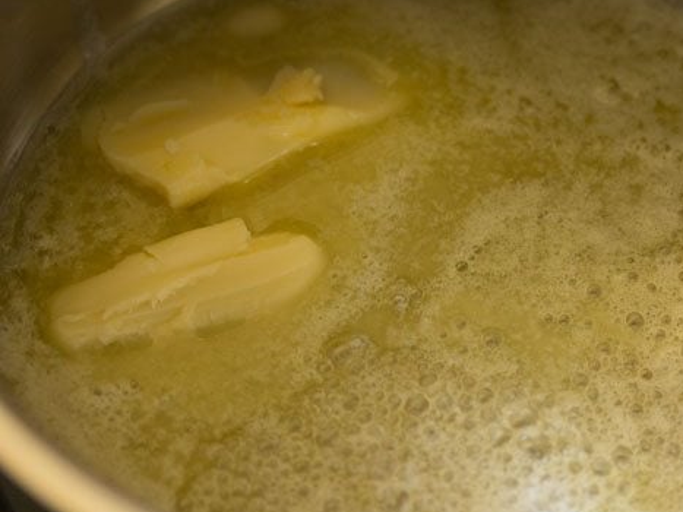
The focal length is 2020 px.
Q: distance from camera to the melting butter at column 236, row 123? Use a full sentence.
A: In this image, the depth of the melting butter at column 236, row 123 is roughly 0.416 m.
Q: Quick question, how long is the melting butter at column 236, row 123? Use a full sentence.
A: Measured end to end, the melting butter at column 236, row 123 is approximately 0.062 m.
